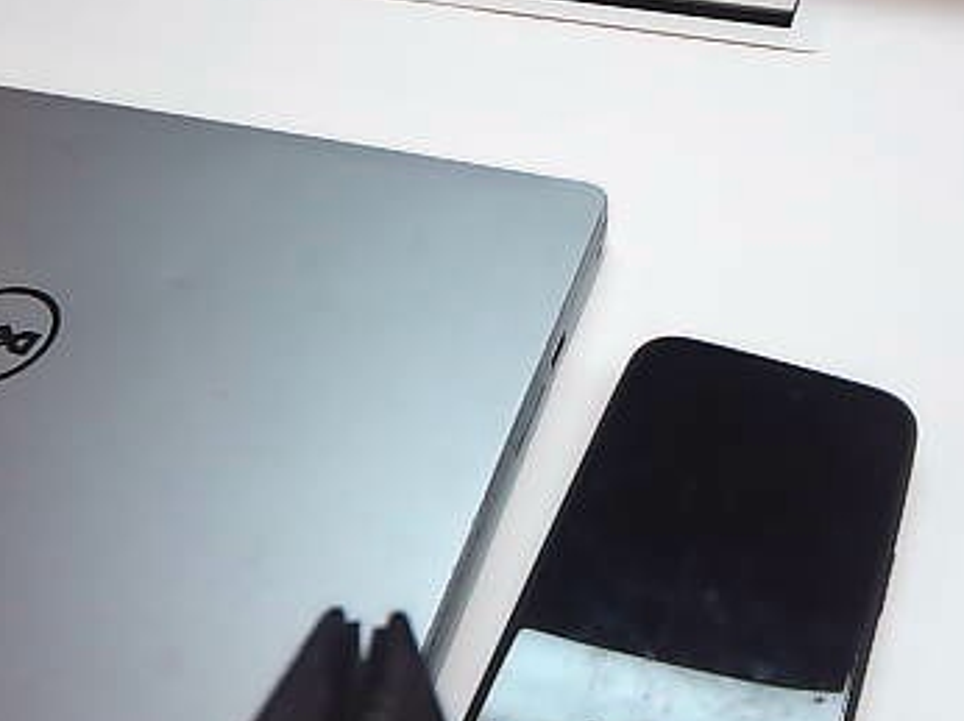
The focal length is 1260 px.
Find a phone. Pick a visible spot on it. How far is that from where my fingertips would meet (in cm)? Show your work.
Where the fingertips would meet: pixel (371, 666), depth: about 9.6 cm
Phone: pixel (703, 583), depth: about 30.8 cm
Forward = object depth - fingertip depth = 30.8 - 9.6 = 21.2 cm
Right of the fingertips: about 6.1 cm
Down from the fingertips: about 6.2 cm
Straight-line distance = sqrt(forward^2 + right^2 + down^2) = sqrt(21.2^2 + 6.1^2 + 6.2^2) = 22.9 cm
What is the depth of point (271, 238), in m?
0.406
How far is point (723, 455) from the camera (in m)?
0.337
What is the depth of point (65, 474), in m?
0.336
